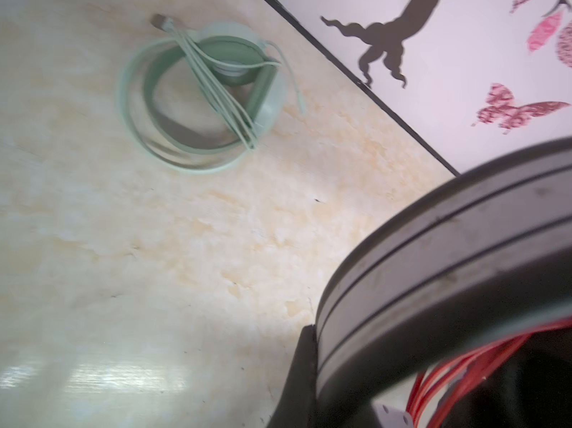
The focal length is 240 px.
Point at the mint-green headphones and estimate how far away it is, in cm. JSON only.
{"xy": [222, 51], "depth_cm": 31.8}
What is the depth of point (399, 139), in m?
0.650
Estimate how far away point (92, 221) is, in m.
0.296
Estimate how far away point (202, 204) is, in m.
0.367
